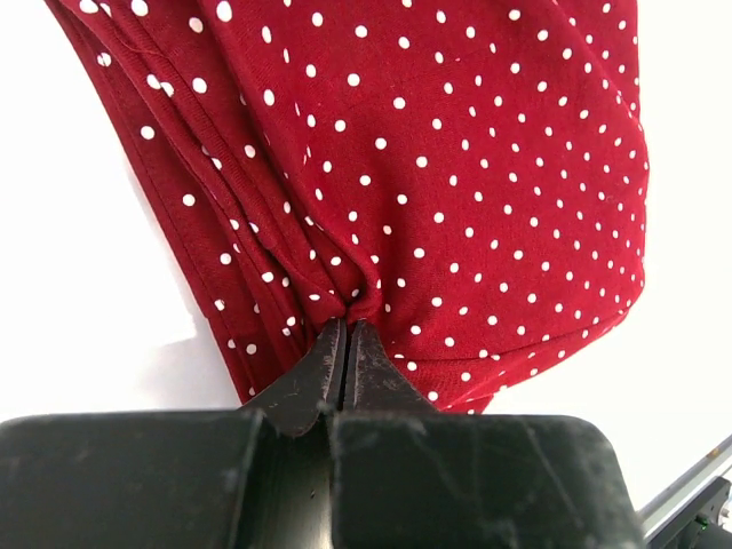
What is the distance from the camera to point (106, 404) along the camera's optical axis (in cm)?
12.0

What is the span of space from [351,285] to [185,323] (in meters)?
0.050

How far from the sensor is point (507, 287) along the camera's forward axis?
0.554ft

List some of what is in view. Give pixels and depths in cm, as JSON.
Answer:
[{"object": "skirt", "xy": [458, 172], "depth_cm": 15.2}]

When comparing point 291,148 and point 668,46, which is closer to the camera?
point 291,148

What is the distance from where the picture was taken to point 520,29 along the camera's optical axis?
155mm

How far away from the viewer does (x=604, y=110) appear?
6.99 inches

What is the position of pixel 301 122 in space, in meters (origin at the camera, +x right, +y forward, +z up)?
(-0.020, 0.129, 0.046)

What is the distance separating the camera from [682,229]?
1.020 feet

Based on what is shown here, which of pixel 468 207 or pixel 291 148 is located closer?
pixel 291 148

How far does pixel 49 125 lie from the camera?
10.2cm

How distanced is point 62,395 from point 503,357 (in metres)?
0.142

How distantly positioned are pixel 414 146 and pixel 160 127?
0.243 ft

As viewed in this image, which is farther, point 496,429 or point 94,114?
point 94,114

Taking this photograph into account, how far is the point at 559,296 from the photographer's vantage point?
0.602 ft

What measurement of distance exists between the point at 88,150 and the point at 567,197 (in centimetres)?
16.6

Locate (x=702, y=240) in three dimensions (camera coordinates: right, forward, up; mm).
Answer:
(254, 337, 31)

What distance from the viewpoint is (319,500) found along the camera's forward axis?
6.1 centimetres
